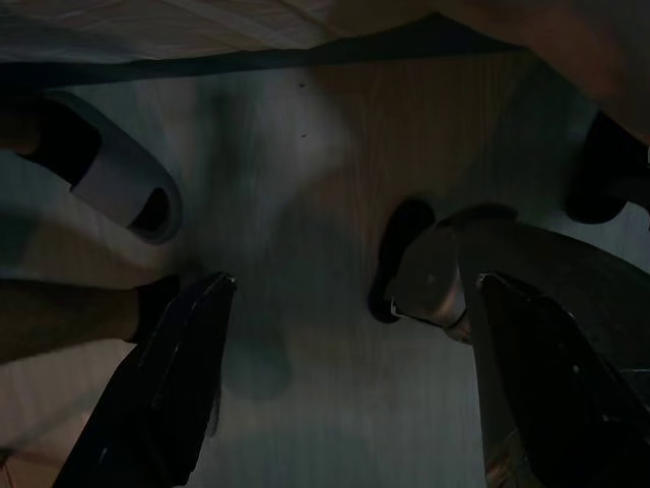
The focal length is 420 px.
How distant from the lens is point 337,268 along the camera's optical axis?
672 mm

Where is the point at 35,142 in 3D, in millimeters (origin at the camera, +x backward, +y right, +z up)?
(-524, -371, 127)

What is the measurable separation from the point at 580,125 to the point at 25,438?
109.4 cm

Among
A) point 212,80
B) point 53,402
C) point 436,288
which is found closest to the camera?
point 436,288

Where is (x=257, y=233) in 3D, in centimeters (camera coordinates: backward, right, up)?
(-65.7, -11.1, 1.5)

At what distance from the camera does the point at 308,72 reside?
1.926ft

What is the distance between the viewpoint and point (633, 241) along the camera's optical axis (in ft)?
2.12

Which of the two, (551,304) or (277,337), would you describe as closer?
(551,304)

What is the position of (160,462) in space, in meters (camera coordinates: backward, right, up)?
(-0.071, -0.029, -0.038)

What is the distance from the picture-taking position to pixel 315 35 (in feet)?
1.20

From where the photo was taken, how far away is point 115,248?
66.9cm

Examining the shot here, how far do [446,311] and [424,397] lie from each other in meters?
0.47

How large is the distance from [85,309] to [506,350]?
47.9 cm

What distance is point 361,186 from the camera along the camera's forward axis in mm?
636

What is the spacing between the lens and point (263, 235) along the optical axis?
65.7cm

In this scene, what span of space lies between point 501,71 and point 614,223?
299 mm

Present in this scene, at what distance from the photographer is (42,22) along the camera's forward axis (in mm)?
317

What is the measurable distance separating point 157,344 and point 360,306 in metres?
0.62

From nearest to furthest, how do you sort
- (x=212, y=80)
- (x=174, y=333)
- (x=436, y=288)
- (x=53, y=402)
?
(x=174, y=333)
(x=436, y=288)
(x=212, y=80)
(x=53, y=402)

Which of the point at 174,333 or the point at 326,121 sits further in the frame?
the point at 326,121

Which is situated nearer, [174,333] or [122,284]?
[174,333]

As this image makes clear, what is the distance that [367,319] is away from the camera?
0.69m

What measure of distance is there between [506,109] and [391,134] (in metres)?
0.17
